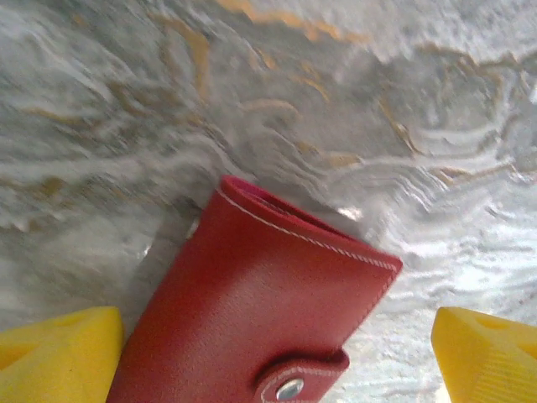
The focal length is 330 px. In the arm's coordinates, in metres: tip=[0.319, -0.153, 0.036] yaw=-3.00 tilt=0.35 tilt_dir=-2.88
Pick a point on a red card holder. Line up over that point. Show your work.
Red card holder: at (252, 314)
Where the gripper would land: (274, 320)
Error right in the image ≈ -0.007 m
Error up in the image ≈ 0.004 m
Image right, in the arm's axes = (cos(yaw), sin(yaw)) = (cos(-3.00), sin(-3.00)) = (-0.990, -0.141)
Image up, in the arm's axes = (-sin(yaw), cos(yaw)) = (0.141, -0.990)
Move = error right · image right + error up · image up = -0.007 · (-0.990, -0.141) + 0.004 · (0.141, -0.990) = (0.007, -0.003) m
Goal = tip + move = (0.319, -0.153) + (0.007, -0.003) = (0.326, -0.156) m
Length of the move = √(0.007² + (-0.003)²) = 0.008 m
Already lined up (within 0.02 m)? 0.008 < 0.02, so yes
